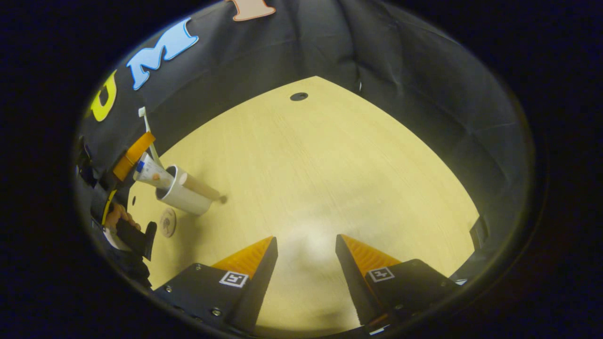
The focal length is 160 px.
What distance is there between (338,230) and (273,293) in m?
0.146

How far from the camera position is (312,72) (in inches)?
18.59

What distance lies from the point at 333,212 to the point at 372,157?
0.125m

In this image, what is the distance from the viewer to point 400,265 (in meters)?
0.071

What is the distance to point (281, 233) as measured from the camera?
0.215 metres

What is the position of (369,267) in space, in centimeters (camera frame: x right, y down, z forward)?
(4.9, 6.4, 8.2)

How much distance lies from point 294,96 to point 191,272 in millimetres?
485

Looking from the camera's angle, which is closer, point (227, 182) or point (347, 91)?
point (227, 182)

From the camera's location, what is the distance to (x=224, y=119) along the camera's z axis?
423mm

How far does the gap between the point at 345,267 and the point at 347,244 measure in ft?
0.079

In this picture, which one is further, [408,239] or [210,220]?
[210,220]

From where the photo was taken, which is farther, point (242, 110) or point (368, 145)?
point (242, 110)

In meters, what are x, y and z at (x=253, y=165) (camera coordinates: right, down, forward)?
(-0.083, -0.040, 0.290)

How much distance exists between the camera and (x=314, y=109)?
334mm

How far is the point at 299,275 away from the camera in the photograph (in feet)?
0.590

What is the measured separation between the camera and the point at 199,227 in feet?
0.828

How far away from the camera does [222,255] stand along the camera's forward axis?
215 millimetres

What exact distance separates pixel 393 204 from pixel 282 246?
0.176m

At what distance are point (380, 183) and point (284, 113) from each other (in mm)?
289

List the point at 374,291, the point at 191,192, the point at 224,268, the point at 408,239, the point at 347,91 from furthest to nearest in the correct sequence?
1. the point at 347,91
2. the point at 191,192
3. the point at 408,239
4. the point at 224,268
5. the point at 374,291

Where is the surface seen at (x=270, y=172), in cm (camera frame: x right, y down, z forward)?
(-4.7, -2.5, 27.3)

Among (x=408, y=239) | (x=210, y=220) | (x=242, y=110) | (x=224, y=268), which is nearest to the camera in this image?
(x=224, y=268)

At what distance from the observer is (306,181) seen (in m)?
0.247
